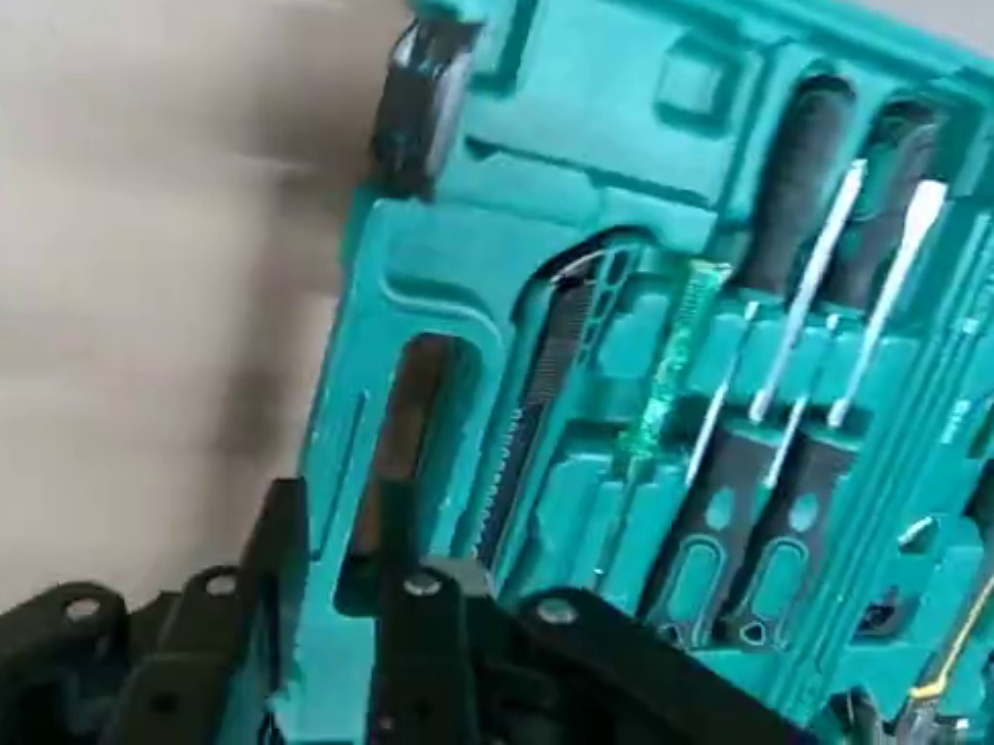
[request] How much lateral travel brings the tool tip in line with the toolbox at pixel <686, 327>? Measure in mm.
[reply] 110 millimeters to the right
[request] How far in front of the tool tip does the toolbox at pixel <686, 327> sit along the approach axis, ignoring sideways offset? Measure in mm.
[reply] 126 millimeters
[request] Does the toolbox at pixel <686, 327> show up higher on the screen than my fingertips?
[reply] yes
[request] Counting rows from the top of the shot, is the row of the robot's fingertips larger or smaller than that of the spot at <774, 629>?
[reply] smaller
